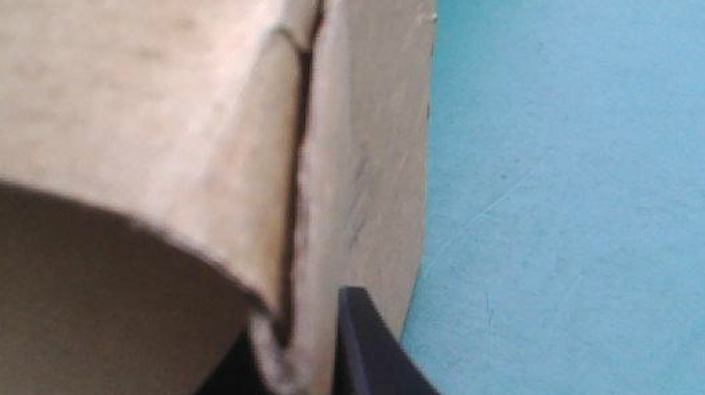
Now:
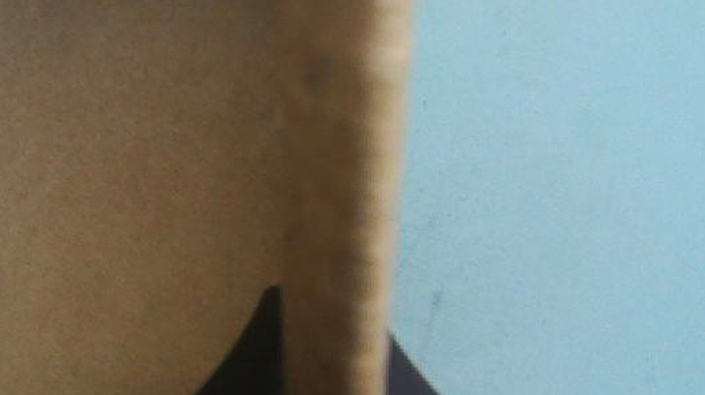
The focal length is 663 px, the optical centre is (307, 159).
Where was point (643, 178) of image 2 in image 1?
out of view
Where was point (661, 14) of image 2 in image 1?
out of view
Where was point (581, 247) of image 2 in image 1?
out of view
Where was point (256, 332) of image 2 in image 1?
on the gripper
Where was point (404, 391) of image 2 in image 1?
on the gripper
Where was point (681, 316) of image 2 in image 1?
out of view
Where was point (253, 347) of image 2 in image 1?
on the gripper
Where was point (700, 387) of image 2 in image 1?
out of view
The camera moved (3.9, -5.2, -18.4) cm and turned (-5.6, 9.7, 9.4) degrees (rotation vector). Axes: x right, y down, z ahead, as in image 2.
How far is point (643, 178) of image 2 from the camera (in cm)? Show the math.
Match in image 1: out of view, so can't triangulate
Depth by eye ≈ 47.2 cm
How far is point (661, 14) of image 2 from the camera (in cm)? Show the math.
Match in image 1: out of view, so can't triangulate
Depth by eye ≈ 52.6 cm
